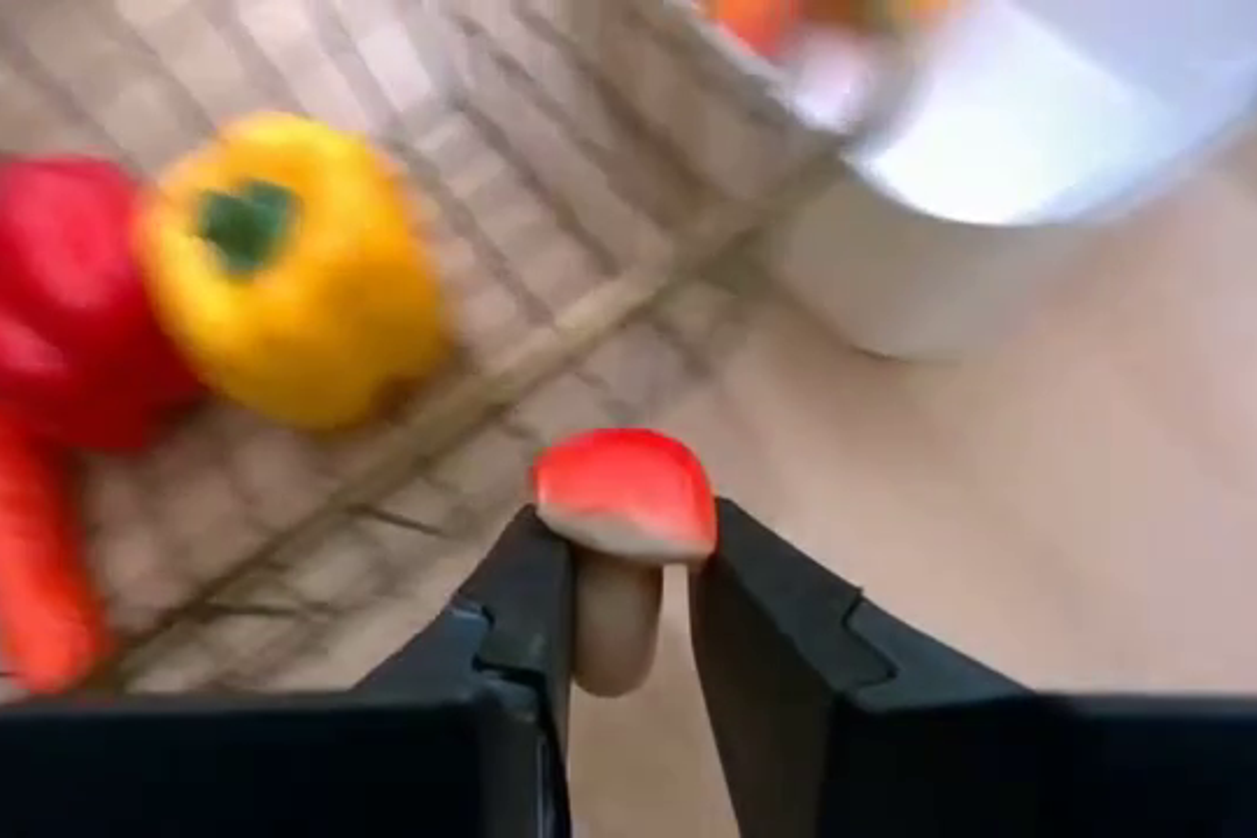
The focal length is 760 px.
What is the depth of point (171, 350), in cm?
21.7
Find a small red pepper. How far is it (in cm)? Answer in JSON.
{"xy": [43, 313], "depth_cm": 20.6}
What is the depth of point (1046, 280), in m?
0.20
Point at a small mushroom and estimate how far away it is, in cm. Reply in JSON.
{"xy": [622, 485], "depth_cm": 8.8}
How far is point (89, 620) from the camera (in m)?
0.23
